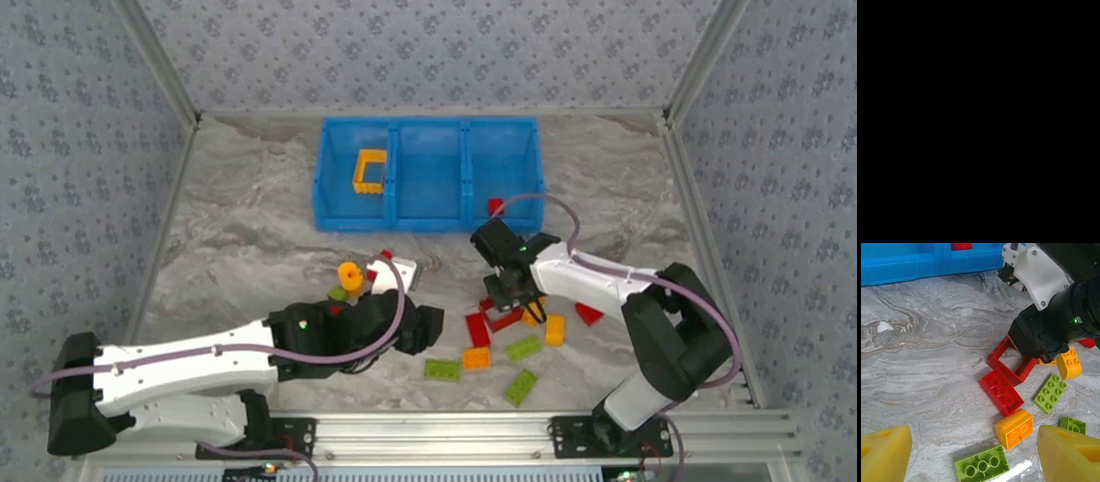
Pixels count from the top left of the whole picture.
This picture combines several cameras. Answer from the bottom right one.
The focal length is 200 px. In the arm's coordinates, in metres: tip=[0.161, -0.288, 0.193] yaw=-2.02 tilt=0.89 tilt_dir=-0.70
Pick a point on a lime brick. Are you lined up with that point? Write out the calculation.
Lime brick: at (981, 462)
Where the gripper would land if lowered vertically: (935, 442)
Offset right in the image: about 0.056 m
Offset up in the image: about -0.023 m
Image right, in the arm's axes = (cos(yaw), sin(yaw)) = (cos(-2.02), sin(-2.02)) = (-0.434, -0.901)
Image up, in the arm's axes = (-sin(yaw), cos(yaw)) = (0.901, -0.434)
Move = offset right * image right + offset up * image up = 0.056 * (-0.434, -0.901) + (-0.023) * (0.901, -0.434) = (-0.045, -0.040) m
Target = tip + move = (0.161, -0.288) + (-0.045, -0.040) = (0.116, -0.328) m
Distance to move = sqrt((-0.045)^2 + (-0.040)^2) = 0.060 m
Lined up (within 0.02 m)? 0.060 >= 0.02, so no
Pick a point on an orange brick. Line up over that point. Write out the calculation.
Orange brick: at (1013, 428)
Where the gripper would land if lowered vertically: (935, 442)
Offset right in the image: about 0.095 m
Offset up in the image: about 0.016 m
Image right, in the arm's axes = (cos(yaw), sin(yaw)) = (cos(-2.02), sin(-2.02)) = (-0.434, -0.901)
Image up, in the arm's axes = (-sin(yaw), cos(yaw)) = (0.901, -0.434)
Move = offset right * image right + offset up * image up = 0.095 * (-0.434, -0.901) + 0.016 * (0.901, -0.434) = (-0.027, -0.093) m
Target = tip + move = (0.161, -0.288) + (-0.027, -0.093) = (0.134, -0.381) m
Distance to move = sqrt((-0.027)^2 + (-0.093)^2) = 0.097 m
Lined up before the move (within 0.02 m)? 0.097 >= 0.02, so no
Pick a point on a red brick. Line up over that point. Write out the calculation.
Red brick: at (1001, 390)
Where the gripper would land if lowered vertically: (935, 442)
Offset right in the image: about 0.087 m
Offset up in the image: about 0.069 m
Image right, in the arm's axes = (cos(yaw), sin(yaw)) = (cos(-2.02), sin(-2.02)) = (-0.434, -0.901)
Image up, in the arm's axes = (-sin(yaw), cos(yaw)) = (0.901, -0.434)
Move = offset right * image right + offset up * image up = 0.087 * (-0.434, -0.901) + 0.069 * (0.901, -0.434) = (0.024, -0.108) m
Target = tip + move = (0.161, -0.288) + (0.024, -0.108) = (0.185, -0.396) m
Distance to move = sqrt(0.024^2 + (-0.108)^2) = 0.111 m
Lined up before the move (within 0.02 m)? 0.111 >= 0.02, so no
